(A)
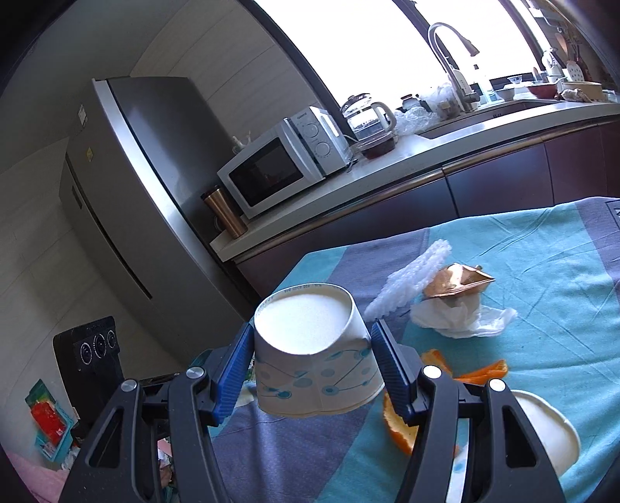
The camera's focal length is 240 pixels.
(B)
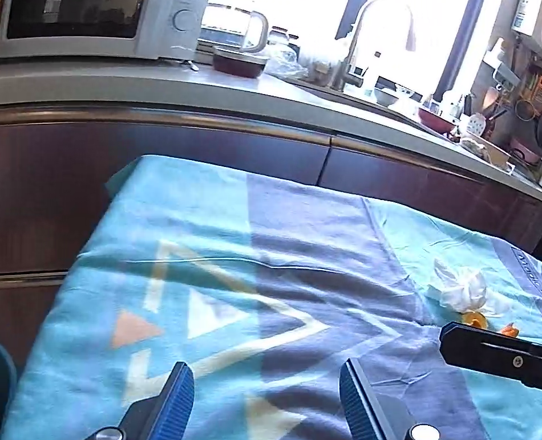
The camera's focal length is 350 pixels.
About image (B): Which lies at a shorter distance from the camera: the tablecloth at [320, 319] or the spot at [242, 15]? tablecloth at [320, 319]
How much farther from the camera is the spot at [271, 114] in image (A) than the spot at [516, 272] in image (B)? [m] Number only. 0.515
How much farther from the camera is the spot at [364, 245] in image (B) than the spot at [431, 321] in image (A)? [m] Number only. 0.184
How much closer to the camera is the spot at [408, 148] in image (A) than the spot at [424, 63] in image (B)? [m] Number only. 0.972
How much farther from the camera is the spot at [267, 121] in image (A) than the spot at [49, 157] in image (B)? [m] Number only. 0.538
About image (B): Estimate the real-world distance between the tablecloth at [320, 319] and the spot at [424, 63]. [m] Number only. 1.739
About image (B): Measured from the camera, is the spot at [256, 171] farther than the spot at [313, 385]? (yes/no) Yes.
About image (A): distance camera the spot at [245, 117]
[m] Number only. 1.018
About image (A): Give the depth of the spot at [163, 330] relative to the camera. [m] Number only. 1.149
